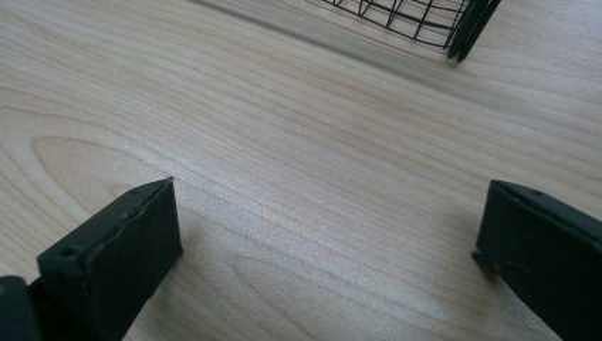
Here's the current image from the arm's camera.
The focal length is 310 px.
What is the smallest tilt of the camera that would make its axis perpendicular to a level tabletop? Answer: 27 degrees
